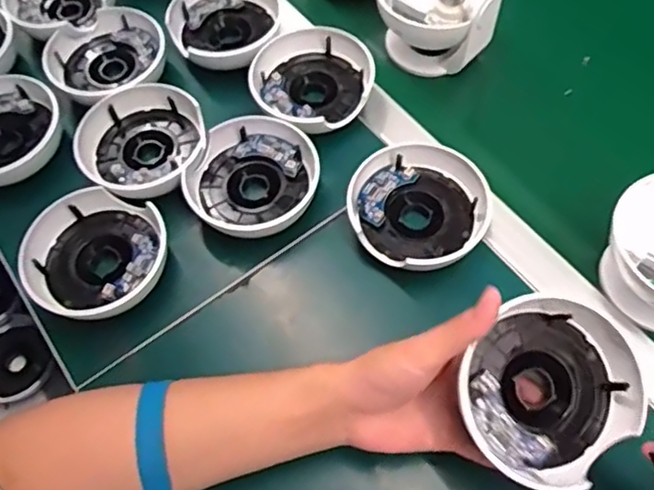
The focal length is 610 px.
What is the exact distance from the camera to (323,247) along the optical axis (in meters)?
0.53

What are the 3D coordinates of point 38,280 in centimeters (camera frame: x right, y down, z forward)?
(-24.3, 3.0, 50.9)

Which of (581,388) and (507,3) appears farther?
(507,3)

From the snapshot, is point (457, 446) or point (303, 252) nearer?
point (457, 446)

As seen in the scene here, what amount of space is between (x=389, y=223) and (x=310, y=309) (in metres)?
0.10

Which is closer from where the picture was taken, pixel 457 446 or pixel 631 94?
pixel 457 446

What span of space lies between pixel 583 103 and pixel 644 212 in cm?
42.2

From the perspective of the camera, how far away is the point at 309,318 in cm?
50.9

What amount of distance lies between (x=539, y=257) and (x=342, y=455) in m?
0.28

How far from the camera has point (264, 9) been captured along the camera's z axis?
653 mm

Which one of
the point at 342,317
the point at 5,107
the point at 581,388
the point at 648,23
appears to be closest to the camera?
the point at 581,388

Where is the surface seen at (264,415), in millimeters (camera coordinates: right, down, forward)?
(-42, 115, 410)

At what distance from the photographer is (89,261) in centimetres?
52.1

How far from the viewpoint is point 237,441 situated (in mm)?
414

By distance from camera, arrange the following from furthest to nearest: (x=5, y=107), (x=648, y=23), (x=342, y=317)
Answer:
(x=648, y=23), (x=5, y=107), (x=342, y=317)

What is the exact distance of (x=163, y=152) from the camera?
56.7cm

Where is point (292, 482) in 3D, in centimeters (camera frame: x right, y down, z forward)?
(-2.5, 17.0, 43.5)

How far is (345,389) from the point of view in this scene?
40.3cm

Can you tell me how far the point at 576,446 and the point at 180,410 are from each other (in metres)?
0.26

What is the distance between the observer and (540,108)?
0.84 metres

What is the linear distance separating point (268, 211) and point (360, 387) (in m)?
0.20

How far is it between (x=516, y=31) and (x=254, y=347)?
0.58 metres

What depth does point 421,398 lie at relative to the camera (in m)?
0.41
